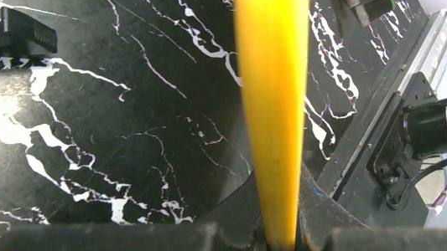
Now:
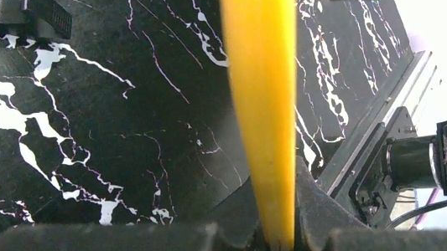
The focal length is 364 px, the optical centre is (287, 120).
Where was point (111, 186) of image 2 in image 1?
[118, 185]
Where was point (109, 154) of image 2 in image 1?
[113, 155]
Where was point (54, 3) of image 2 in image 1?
[35, 22]
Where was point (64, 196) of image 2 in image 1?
[75, 198]
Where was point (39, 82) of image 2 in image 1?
[37, 97]
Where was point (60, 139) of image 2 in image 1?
[64, 147]
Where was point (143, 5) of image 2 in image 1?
[129, 10]
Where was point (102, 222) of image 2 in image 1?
[114, 218]
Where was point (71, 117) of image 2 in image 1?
[72, 125]
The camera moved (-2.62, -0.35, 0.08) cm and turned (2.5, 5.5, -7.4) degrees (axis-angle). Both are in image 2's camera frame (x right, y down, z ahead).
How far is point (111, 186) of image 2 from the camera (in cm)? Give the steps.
Match in image 1: (118, 185)
Lens distortion: small
With the camera's turn undone = (118, 185) rotated by (-2.5, -5.5, 7.4) degrees = (63, 179)
Parallax in x = 63 - 111 = -48 px
Pixels from centre = 63 - 287 = -224 px
Depth = (focal length · move right - pixels from centre · move ahead) / parallax = (364 · (-2.62) - (-224) · 0.08) / (-48) = (-953.68 - (-17.92)) / (-48) = -935.76 / (-48) = 19.5 cm
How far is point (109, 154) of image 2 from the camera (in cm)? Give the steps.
Match in image 1: (113, 155)
Lens distortion: small
With the camera's turn undone = (113, 155) rotated by (-2.5, -5.5, 7.4) degrees = (63, 147)
Parallax in x = 63 - 109 = -46 px
Pixels from centre = 63 - 287 = -224 px
Depth = (focal length · move right - pixels from centre · move ahead) / parallax = (364 · (-2.62) - (-224) · 0.08) / (-46) = (-953.68 - (-17.92)) / (-46) = -935.76 / (-46) = 20.3 cm
